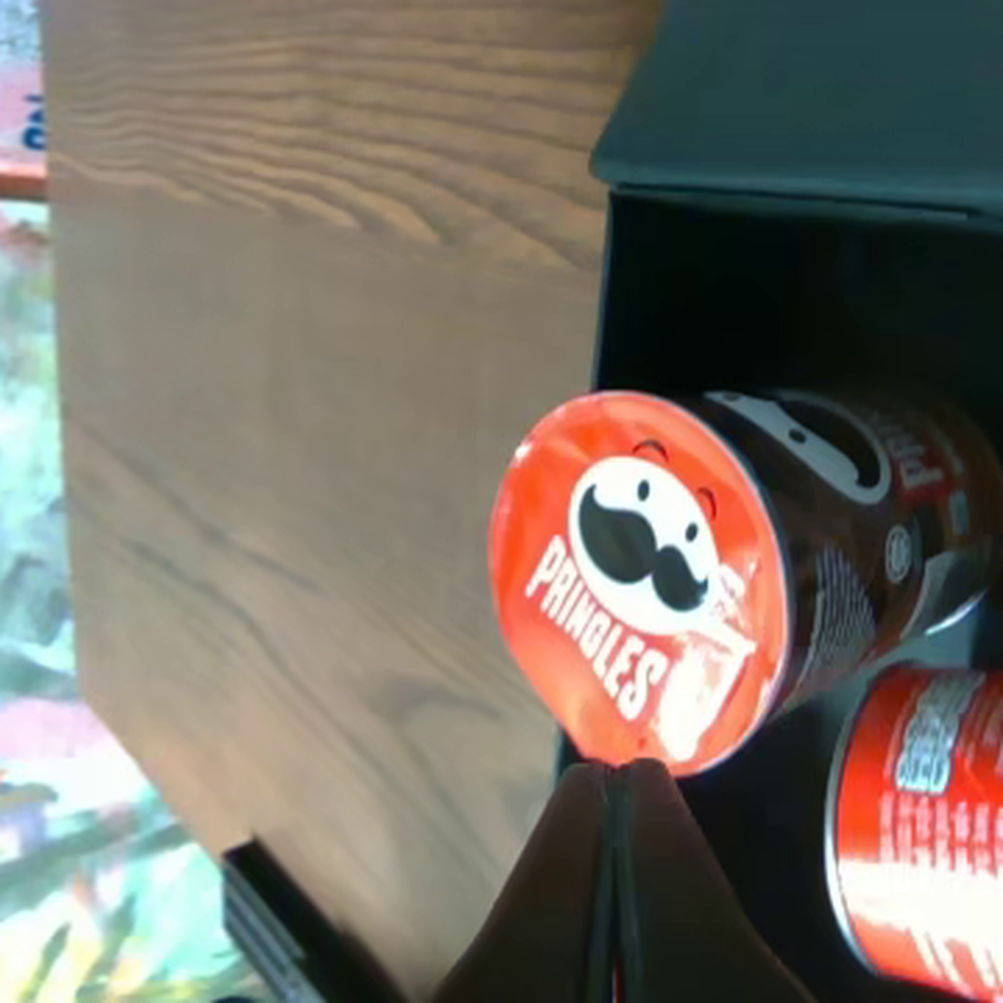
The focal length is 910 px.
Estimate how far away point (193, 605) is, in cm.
59.1
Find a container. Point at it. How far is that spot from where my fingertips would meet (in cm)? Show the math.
Where the fingertips would meet: at (599, 829), depth ≈ 9.5 cm
Container: at (742, 533), depth ≈ 14.8 cm
Ahead = object depth - fingertip depth = 14.8 - 9.5 = 5.3 cm
Right of the fingertips ≈ 2.3 cm
Down from the fingertips ≈ -2.9 cm
Straight-line distance = √(ahead² + right² + down²) = √(5.3² + 2.3² + (-2.9)²) = 6.5 cm
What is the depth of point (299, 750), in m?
0.51
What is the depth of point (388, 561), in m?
0.41
